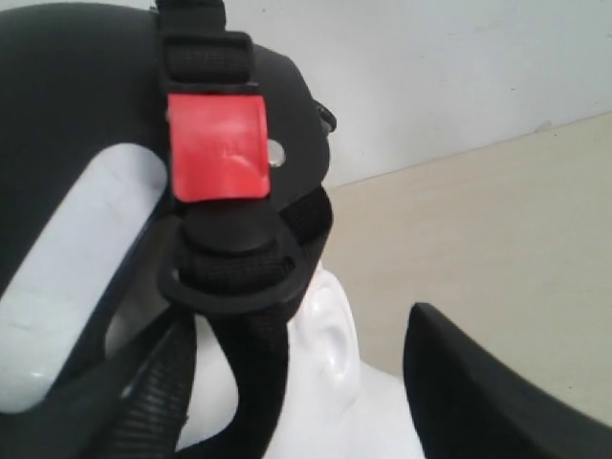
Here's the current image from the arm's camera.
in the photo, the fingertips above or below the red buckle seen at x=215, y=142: below
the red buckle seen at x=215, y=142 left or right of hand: left
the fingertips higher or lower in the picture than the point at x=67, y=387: higher
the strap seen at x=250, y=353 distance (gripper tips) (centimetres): 1.8
